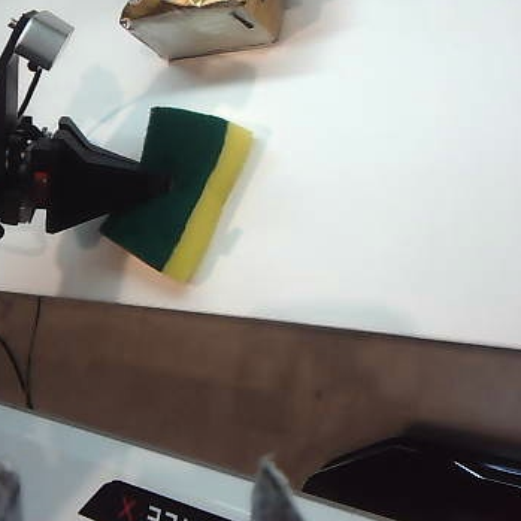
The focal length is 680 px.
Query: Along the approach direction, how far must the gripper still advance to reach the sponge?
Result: 314 millimetres.
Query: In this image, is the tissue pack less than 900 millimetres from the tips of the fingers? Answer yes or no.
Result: Yes.
